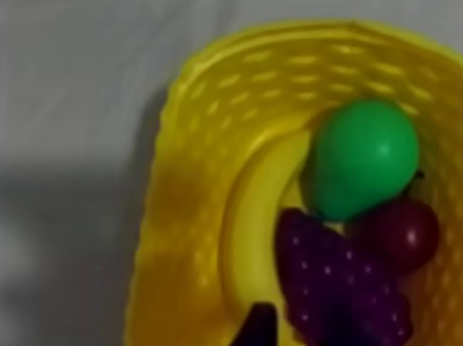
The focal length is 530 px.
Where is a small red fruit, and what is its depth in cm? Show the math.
Location: (401, 234)
Edge pixels: (376, 207), (429, 260)
Size in the image = sqrt((429 - 376)^2 + (260 - 207)^2) = 75 px
Actual size ≈ 4.7 cm
Distance from the camera = focal length * actual size / size in the image = 530 * 4.7 / 75 = 33.2 cm
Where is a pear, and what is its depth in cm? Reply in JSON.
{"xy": [364, 158], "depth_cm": 31.1}
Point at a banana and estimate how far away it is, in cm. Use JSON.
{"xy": [258, 216], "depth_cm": 33.1}
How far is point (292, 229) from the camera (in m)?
0.331
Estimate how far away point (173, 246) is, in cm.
28.5
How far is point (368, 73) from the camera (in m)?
0.309
